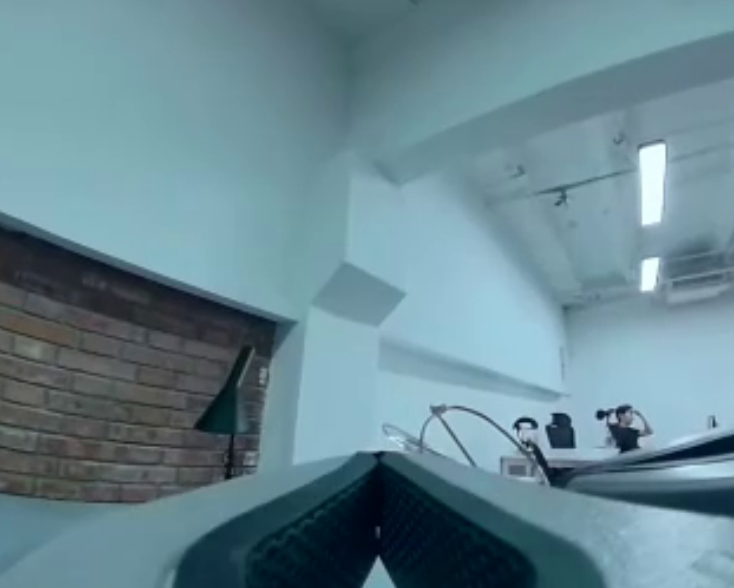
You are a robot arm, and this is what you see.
real distance point (x=192, y=164) to point (x=423, y=112): 0.9 m
real distance point (x=510, y=204) to point (x=551, y=62): 2.3 m
real distance point (x=362, y=268) to point (x=197, y=253): 0.6 m
foreground pick, point (x=510, y=204) vs point (x=423, y=112): point (x=423, y=112)
farther from camera (point (x=322, y=227) vs point (x=192, y=164)): point (x=322, y=227)
point (x=197, y=253) vs point (x=362, y=268) farther: point (x=362, y=268)
point (x=551, y=62) depth: 1.0 m
